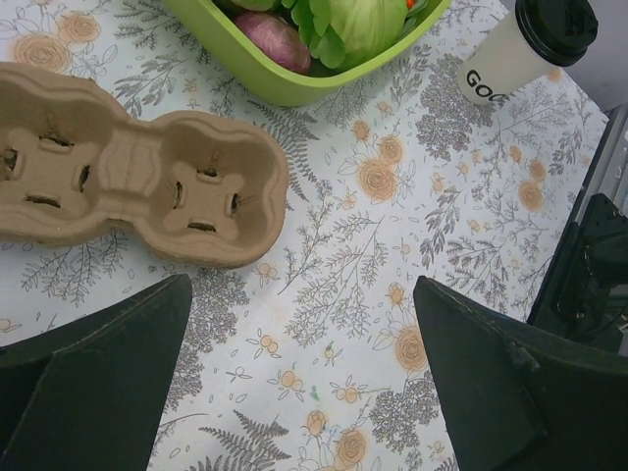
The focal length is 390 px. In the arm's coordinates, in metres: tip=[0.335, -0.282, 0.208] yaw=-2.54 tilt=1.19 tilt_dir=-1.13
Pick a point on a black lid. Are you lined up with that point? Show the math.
Black lid: pixel (559, 28)
Where the gripper would land if it went straight down: (224, 320)
Error right in the image: about 0.281 m
Error up in the image: about 0.275 m
Image right, in the arm's axes = (cos(yaw), sin(yaw)) = (cos(-2.54), sin(-2.54)) = (-0.824, -0.566)
Image up, in the arm's axes = (-sin(yaw), cos(yaw)) = (0.566, -0.824)
Move = error right * image right + error up * image up = 0.281 * (-0.824, -0.566) + 0.275 * (0.566, -0.824) = (-0.076, -0.386) m
Goal = tip + move = (0.335, -0.282) + (-0.076, -0.386) = (0.259, -0.668) m
Length of the move = sqrt((-0.076)^2 + (-0.386)^2) = 0.393 m
Lined up (within 0.02 m)? 0.393 >= 0.02, so no
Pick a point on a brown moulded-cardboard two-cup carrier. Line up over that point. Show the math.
Brown moulded-cardboard two-cup carrier: pixel (194, 181)
Where the gripper would land if it went straight down: (224, 320)
Error right in the image: about -0.035 m
Error up in the image: about 0.105 m
Image right, in the arm's axes = (cos(yaw), sin(yaw)) = (cos(-2.54), sin(-2.54)) = (-0.824, -0.566)
Image up, in the arm's axes = (-sin(yaw), cos(yaw)) = (0.566, -0.824)
Move = error right * image right + error up * image up = -0.035 * (-0.824, -0.566) + 0.105 * (0.566, -0.824) = (0.088, -0.067) m
Goal = tip + move = (0.335, -0.282) + (0.088, -0.067) = (0.423, -0.349) m
Length of the move = sqrt(0.088^2 + (-0.067)^2) = 0.111 m
Lined up to begin with (within 0.02 m)? 0.111 >= 0.02, so no
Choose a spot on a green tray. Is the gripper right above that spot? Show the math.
Green tray: pixel (282, 87)
Where the gripper would land if it went straight down: (224, 320)
Error right in the image: about 0.023 m
Error up in the image: about 0.181 m
Image right, in the arm's axes = (cos(yaw), sin(yaw)) = (cos(-2.54), sin(-2.54)) = (-0.824, -0.566)
Image up, in the arm's axes = (-sin(yaw), cos(yaw)) = (0.566, -0.824)
Move = error right * image right + error up * image up = 0.023 * (-0.824, -0.566) + 0.181 * (0.566, -0.824) = (0.083, -0.162) m
Goal = tip + move = (0.335, -0.282) + (0.083, -0.162) = (0.418, -0.444) m
Length of the move = sqrt(0.083^2 + (-0.162)^2) = 0.182 m
Lined up (within 0.02 m)? 0.182 >= 0.02, so no
